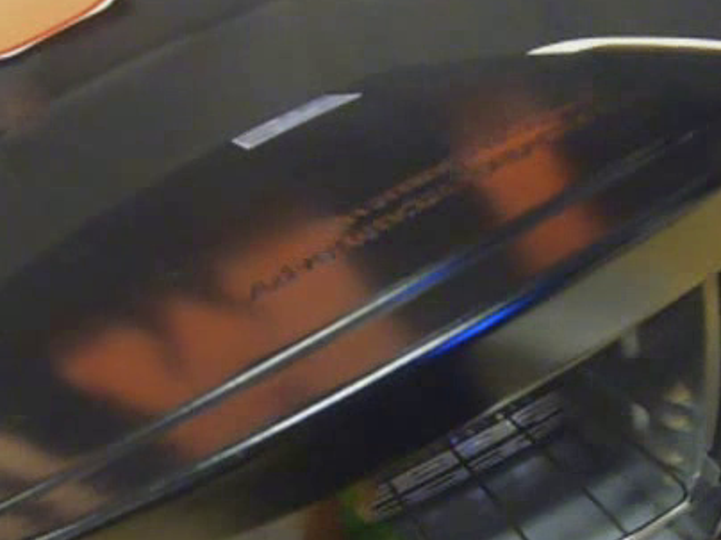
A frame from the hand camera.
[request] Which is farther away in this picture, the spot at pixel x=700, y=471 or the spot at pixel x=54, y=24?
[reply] the spot at pixel x=54, y=24
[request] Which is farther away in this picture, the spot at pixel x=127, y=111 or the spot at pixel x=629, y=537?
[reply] the spot at pixel x=127, y=111
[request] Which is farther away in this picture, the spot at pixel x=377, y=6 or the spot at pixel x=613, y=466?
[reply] the spot at pixel x=377, y=6
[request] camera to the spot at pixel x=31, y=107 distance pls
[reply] 0.439 m
